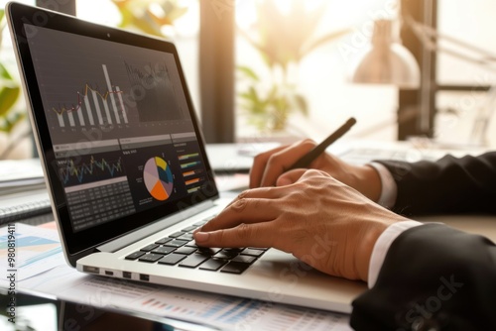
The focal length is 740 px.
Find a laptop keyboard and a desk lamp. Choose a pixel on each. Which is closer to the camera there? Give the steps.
Laptop keyboard: at (196, 254), depth ~ 73.3 cm
Desk lamp: at (387, 60), depth ~ 173.3 cm
Comparison: 73.3 < 173.3
Answer: laptop keyboard
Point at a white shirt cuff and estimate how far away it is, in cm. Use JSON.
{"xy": [385, 247], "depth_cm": 65.7}
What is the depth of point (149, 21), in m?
1.608
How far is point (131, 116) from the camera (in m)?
0.851
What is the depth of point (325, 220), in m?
0.708
